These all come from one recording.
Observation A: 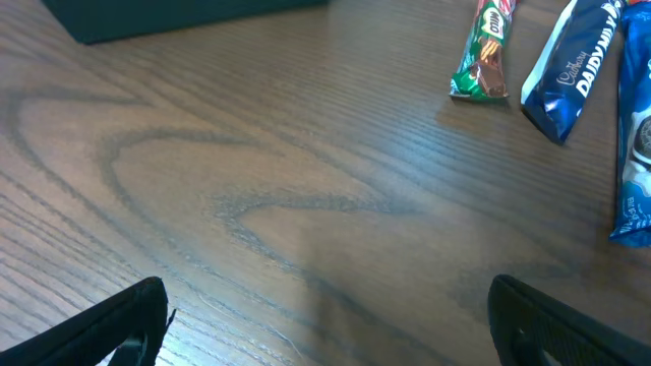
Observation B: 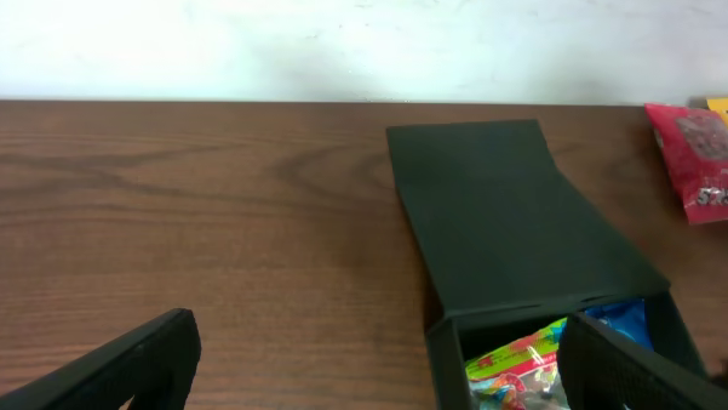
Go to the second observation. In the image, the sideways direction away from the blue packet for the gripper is left.
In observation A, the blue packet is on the right.
